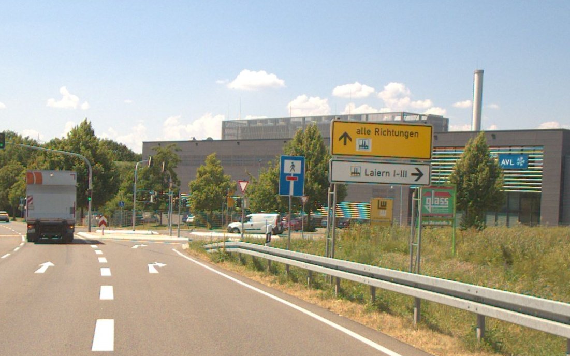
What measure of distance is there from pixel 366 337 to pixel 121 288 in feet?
25.4

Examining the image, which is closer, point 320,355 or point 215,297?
point 320,355

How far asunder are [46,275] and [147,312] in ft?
28.4

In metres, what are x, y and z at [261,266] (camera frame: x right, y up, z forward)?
(-0.67, -2.37, 23.33)

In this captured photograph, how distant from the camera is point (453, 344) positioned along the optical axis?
33.1ft

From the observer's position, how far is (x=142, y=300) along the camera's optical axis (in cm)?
1504

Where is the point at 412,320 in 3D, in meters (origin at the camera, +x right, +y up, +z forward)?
(1.82, -1.95, 12.07)

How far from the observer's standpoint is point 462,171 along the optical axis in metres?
73.6

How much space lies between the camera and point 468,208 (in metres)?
74.1

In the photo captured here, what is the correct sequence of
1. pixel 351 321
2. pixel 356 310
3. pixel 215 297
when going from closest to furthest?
pixel 351 321, pixel 356 310, pixel 215 297

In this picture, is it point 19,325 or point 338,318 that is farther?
point 338,318

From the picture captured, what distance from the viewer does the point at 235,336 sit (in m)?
10.8

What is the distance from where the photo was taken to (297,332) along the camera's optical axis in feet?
36.7

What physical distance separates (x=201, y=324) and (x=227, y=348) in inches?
88.7

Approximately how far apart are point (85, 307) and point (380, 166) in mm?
7399

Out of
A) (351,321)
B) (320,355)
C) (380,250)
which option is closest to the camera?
(320,355)

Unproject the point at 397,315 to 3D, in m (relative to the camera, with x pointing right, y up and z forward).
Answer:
(1.71, -2.02, 12.93)

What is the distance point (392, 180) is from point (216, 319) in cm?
706

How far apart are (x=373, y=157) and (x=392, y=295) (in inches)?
187

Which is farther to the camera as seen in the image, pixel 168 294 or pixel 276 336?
pixel 168 294

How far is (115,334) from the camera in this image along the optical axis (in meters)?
10.7

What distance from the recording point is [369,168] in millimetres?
18240

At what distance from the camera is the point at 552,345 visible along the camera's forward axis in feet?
30.7
